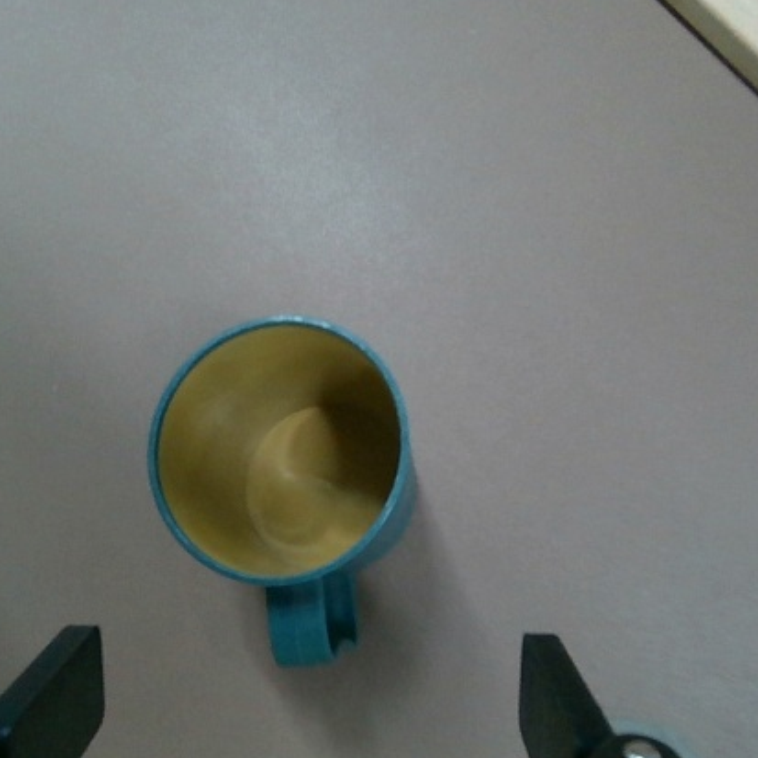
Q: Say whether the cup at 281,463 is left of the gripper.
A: Yep.
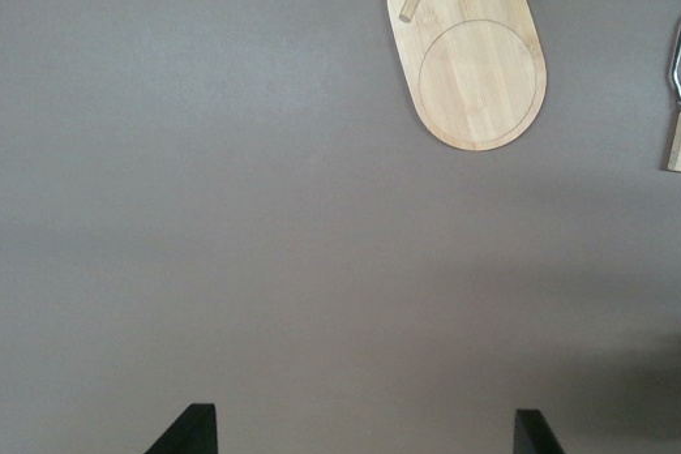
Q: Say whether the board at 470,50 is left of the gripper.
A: Nope.
